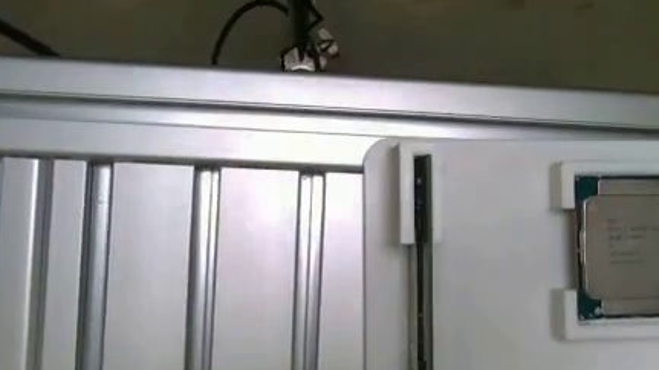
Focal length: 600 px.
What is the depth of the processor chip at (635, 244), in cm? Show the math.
Actual size ≈ 5.0 cm
Edge pixels: (634, 177), (637, 316)
Apparent size = √((637 - 634)² + (316 - 177)²) = 139 px
Depth = focal length · actual size / apparent size = 600 · 5.0 / 139 = 21.6 cm
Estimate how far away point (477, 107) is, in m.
0.235
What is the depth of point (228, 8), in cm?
111.8
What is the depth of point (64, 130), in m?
0.223
